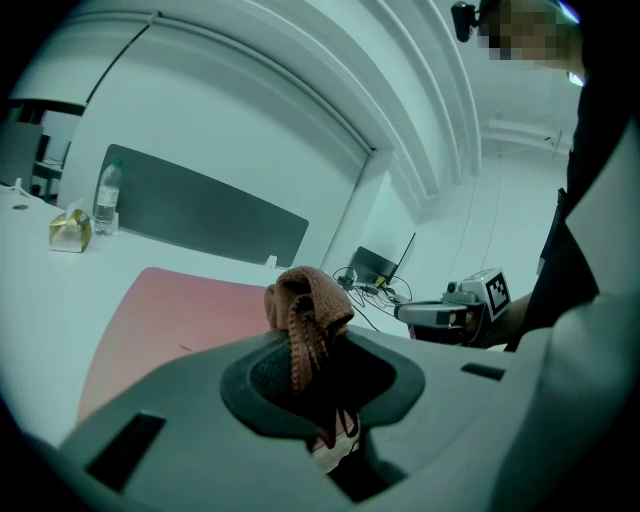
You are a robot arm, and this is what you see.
1. What's the depth of the surface at column 458, row 248 in this frame? Answer in cm.
Roughly 129.8 cm.
2. I want to know how far the surface at column 453, row 248 is from the camera. Answer in cm.
Roughly 133.6 cm.
3. checking depth order, the surface at column 329, row 130 or the surface at column 202, row 234 nearer the camera?
The surface at column 202, row 234.
4. Is the surface at column 218, row 336 in excess of 46 cm from the lens?
No.
5. what depth is the surface at column 258, row 279 at
Answer in cm.
Roughly 47.8 cm.
6. is the surface at column 328, row 208 closer than 200 cm to the camera
Yes.
7. Kindly provide the distance between the surface at column 258, row 279 and the surface at column 328, row 208. Answer in cm.
Roughly 73.9 cm.
